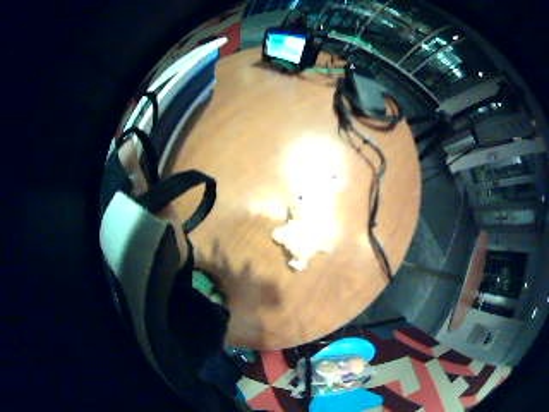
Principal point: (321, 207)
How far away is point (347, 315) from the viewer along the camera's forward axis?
19.4 cm

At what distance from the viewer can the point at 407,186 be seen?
0.257 metres

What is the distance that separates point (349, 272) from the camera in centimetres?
20.0

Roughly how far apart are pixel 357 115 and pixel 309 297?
1.099 feet

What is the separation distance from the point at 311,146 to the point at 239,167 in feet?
0.369

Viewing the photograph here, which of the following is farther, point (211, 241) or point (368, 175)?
point (368, 175)

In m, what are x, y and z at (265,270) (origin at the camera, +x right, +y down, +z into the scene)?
(-0.076, 0.085, 0.168)

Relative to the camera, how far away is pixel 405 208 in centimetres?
25.0

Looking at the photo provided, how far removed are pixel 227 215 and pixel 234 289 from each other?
0.107m

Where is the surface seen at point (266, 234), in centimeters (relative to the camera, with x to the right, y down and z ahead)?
(-7.3, 3.5, 17.5)

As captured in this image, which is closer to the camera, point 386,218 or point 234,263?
point 234,263

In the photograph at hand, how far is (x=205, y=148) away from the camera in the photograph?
6.30 inches

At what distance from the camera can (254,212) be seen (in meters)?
0.174

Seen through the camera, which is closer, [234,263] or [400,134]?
[234,263]

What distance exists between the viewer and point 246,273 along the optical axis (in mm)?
161

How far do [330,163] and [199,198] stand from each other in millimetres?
206

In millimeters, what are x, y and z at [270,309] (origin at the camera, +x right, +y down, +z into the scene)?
(-76, 151, 163)

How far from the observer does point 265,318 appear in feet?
0.517

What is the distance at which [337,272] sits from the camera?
0.640 ft

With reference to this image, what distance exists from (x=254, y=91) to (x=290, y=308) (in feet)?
1.261

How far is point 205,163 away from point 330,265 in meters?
0.245
